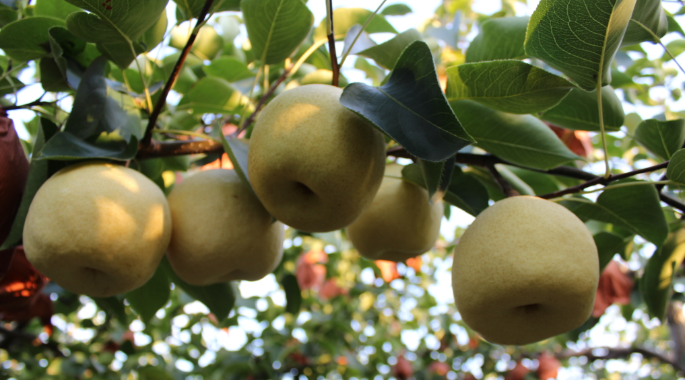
The width across the pear seen at (x=525, y=272) works out to 3.3 inches.
Along the camera's viewing axis, the pear seen at (x=525, y=272) is 12.8 inches out.
A gripper closing on the yellow-green pear seen at (x=97, y=229) needs an opening of about 3.3 inches.
